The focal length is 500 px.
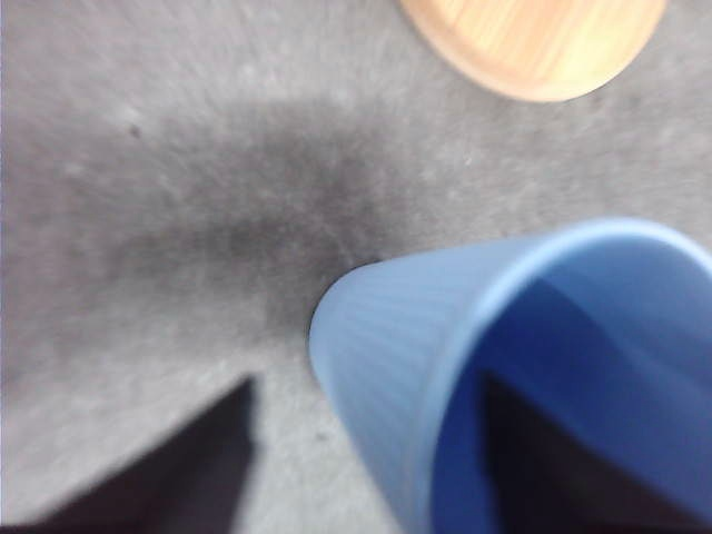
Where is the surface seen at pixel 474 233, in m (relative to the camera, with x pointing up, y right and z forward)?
(0.014, 0.043, 0.209)

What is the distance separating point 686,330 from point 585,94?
14.8cm

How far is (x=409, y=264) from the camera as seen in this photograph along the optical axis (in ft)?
0.429

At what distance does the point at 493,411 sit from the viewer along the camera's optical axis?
10.4cm

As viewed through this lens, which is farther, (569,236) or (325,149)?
(325,149)

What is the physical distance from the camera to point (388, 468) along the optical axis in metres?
0.086

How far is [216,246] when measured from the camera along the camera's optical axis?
0.555 feet

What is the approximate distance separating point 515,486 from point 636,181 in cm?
19.9

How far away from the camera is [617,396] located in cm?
13.5

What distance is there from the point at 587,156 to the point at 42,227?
215 mm

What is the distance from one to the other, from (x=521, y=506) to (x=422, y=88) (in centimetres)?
15.5

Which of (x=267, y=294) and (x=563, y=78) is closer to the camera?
(x=267, y=294)

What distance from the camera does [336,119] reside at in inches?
7.25

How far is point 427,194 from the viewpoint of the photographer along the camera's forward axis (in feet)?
0.654

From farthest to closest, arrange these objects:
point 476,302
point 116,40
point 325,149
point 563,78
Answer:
point 563,78 > point 325,149 > point 116,40 > point 476,302

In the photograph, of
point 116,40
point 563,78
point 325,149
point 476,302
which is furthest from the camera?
point 563,78

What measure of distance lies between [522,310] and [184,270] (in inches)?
4.31

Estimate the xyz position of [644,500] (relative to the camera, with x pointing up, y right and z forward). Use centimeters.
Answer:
(-3.4, 4.0, 7.4)

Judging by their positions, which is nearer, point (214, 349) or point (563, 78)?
point (214, 349)

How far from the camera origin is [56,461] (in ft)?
0.502

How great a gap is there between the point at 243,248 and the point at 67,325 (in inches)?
2.24

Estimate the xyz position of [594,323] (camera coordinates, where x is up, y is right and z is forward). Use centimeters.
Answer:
(-1.5, 6.1, 13.7)

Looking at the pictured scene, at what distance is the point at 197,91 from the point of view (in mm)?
166
